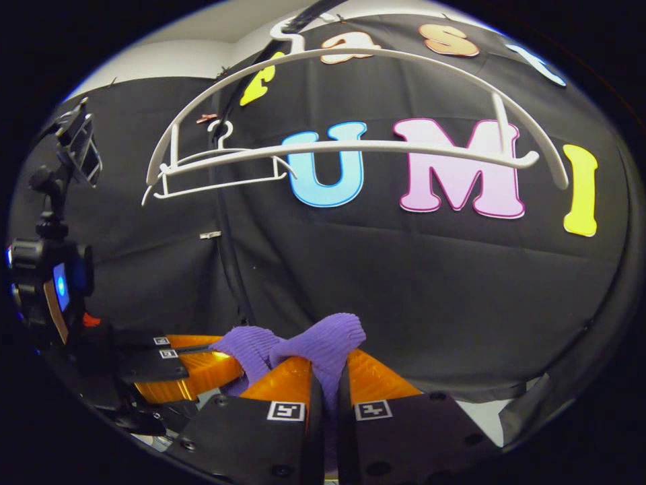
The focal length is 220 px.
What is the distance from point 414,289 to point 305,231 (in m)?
0.41

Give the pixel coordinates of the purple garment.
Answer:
(325, 347)

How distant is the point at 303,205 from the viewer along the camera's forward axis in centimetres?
68.4

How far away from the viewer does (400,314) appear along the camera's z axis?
0.61m

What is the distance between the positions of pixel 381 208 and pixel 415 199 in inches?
3.80

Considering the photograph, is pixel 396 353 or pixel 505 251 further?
pixel 396 353

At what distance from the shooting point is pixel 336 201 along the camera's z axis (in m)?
0.61

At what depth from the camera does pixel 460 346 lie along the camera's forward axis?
512 millimetres

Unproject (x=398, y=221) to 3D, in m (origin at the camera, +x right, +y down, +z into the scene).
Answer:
(0.197, -0.064, 0.533)

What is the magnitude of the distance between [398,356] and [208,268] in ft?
3.05

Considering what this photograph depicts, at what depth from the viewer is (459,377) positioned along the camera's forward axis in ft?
1.74

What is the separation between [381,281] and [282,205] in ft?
1.44

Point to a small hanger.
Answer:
(217, 175)

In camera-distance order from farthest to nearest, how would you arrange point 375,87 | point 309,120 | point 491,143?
point 309,120, point 375,87, point 491,143

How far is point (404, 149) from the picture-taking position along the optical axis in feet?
0.35

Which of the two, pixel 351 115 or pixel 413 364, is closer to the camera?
pixel 351 115

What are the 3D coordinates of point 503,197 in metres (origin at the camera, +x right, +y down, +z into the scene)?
(0.423, -0.126, 0.361)

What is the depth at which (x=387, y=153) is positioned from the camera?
496 mm

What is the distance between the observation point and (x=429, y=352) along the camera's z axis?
0.58 metres
